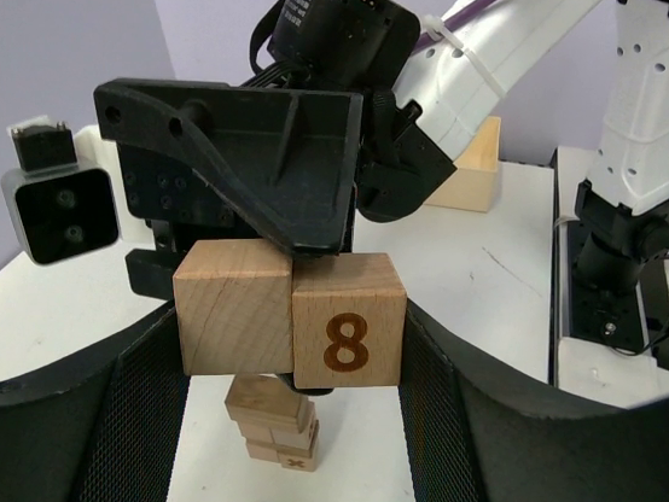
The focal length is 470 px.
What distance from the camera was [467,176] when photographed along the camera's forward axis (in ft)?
2.122

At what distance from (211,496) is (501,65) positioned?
0.411 meters

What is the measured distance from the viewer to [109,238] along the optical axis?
231 millimetres

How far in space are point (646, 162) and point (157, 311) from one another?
0.452m

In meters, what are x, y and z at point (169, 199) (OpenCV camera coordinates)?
(-0.071, -0.022, 0.202)

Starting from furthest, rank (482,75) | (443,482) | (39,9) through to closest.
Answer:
(39,9) → (482,75) → (443,482)

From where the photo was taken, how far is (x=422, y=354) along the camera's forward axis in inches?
4.32

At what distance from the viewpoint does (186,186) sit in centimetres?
19.8

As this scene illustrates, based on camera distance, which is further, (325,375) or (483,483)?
(325,375)

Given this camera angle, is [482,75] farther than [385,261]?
Yes

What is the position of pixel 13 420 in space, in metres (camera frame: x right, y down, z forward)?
(-0.041, 0.021, 0.058)

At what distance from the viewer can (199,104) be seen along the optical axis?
174 millimetres

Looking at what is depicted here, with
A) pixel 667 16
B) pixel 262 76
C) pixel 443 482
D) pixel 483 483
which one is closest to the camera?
pixel 483 483

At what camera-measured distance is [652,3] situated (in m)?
0.346

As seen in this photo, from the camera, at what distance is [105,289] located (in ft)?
1.958

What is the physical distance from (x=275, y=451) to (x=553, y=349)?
1.051 ft

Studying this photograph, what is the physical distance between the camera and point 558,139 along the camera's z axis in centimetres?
76.4

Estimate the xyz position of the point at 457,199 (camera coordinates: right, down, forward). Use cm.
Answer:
(17.2, -7.3, 67.5)

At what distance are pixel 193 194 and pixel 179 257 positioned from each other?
0.095ft

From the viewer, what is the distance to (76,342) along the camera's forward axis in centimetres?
53.7

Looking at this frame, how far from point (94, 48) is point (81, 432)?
80.2cm

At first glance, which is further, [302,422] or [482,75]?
[302,422]

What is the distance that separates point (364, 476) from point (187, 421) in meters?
0.180
